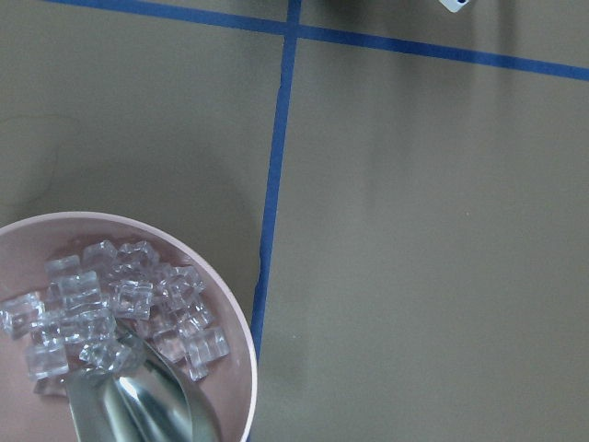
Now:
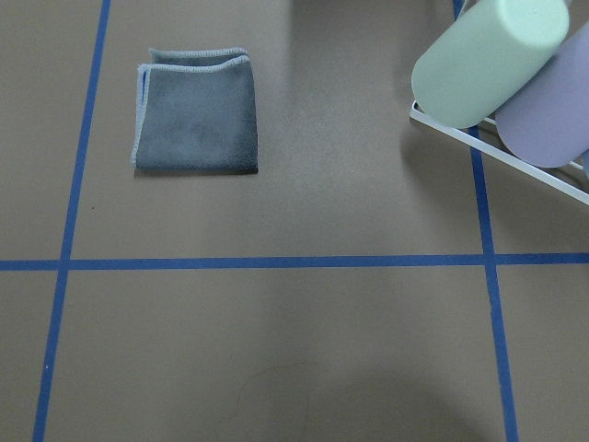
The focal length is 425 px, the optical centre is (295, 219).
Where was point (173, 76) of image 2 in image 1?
out of view
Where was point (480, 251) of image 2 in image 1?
[284, 19]
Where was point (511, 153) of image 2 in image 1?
out of view
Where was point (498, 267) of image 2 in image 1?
[299, 40]
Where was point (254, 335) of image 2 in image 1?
[3, 77]
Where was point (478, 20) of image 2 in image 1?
out of view
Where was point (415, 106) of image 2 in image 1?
out of view
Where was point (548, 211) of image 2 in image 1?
out of view
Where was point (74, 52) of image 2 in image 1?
out of view
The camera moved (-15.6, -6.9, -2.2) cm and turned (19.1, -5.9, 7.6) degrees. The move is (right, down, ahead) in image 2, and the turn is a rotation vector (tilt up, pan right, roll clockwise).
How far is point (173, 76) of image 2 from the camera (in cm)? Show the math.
Match in image 1: out of view, so can't triangulate
Depth ≈ 44.2 cm
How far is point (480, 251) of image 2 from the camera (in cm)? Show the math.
Match in image 1: (284, 19)
Lens distortion: small
With the camera's turn undone = (284, 19) rotated by (-19.1, 5.9, -7.6) degrees = (312, 173)
Parallax in x = 312 - 480 = -168 px
Pixels from centre = 312 - 295 = 17 px
Depth = (focal length × move right - pixels from centre × move ahead) / parallax = (425 × (-15.6) - 17 × (-2.2)) / (-168) = (-6630 - (-37.4)) / (-168) = -6592.6 / (-168) = 39.2 cm
